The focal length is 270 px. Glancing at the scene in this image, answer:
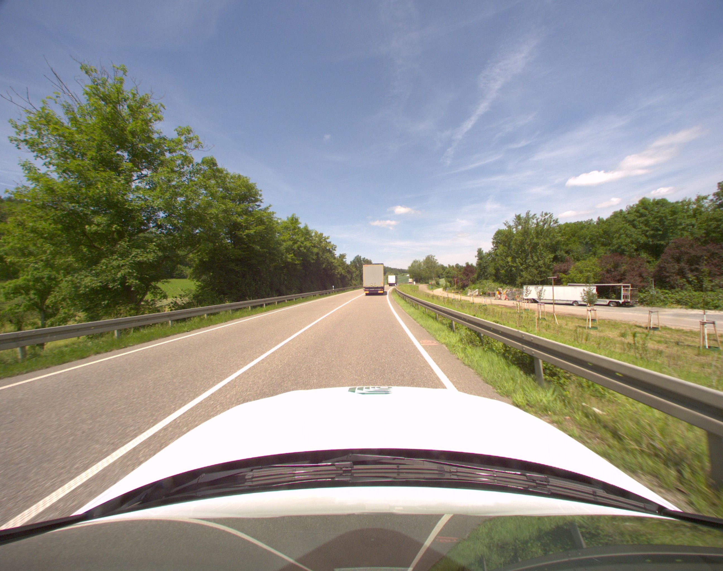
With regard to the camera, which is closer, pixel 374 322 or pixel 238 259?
pixel 374 322

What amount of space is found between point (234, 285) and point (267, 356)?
54.9 ft

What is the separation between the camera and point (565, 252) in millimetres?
59790

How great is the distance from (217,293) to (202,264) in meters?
2.39

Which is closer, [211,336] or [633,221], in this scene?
[211,336]

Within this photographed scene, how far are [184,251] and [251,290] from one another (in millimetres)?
7298

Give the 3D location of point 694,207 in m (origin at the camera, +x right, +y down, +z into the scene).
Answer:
(60.47, -14.01, 49.95)

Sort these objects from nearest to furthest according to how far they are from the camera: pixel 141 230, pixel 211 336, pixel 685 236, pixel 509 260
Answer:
pixel 211 336 < pixel 141 230 < pixel 685 236 < pixel 509 260

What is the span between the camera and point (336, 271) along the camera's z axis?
161 ft

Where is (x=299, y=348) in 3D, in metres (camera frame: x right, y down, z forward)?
(-1.61, 1.53, 6.53)

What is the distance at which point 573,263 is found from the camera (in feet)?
184

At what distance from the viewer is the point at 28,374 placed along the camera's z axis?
5.02 m

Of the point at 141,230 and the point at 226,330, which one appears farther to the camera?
the point at 141,230

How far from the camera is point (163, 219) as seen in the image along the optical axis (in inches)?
507

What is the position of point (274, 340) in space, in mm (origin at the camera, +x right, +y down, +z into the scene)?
(-2558, 1564, 7518)

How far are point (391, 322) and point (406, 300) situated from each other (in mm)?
9297

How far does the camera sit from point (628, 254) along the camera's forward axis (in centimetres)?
4649

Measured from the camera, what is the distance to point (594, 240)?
65.1 metres

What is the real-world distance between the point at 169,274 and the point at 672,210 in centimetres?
7067

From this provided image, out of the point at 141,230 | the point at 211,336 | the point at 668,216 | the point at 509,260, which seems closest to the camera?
the point at 211,336

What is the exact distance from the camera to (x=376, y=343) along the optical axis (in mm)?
6842

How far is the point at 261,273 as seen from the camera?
80.8ft

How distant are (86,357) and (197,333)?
3020 mm
